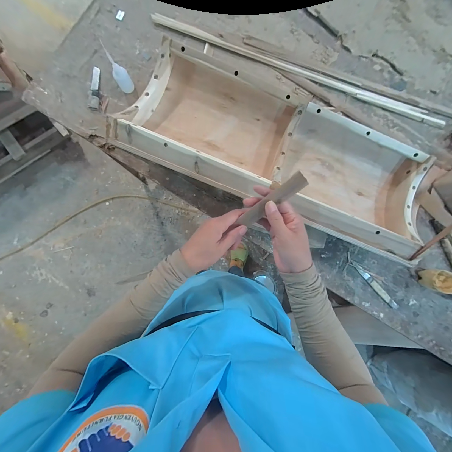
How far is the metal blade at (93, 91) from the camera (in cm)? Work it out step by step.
Opposite edges: (96, 66), (93, 110)
Physical span parallel to the image plane ~ 10.9 cm
Apparent span = sqrt((96 - 93)**2 + (110 - 66)**2) = 44 px
Focal length ~ 190 px
Distance from the camera = focal length * physical span / apparent span = 190 * 10.9 / 44 = 47.1 cm
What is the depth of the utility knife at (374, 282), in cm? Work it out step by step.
Opposite edges: (353, 261), (396, 309)
Physical span parallel to the image plane ~ 17.2 cm
Apparent span = sqrt((396 - 353)**2 + (309 - 261)**2) = 64 px
Distance from the camera = focal length * physical span / apparent span = 190 * 17.2 / 64 = 51.1 cm
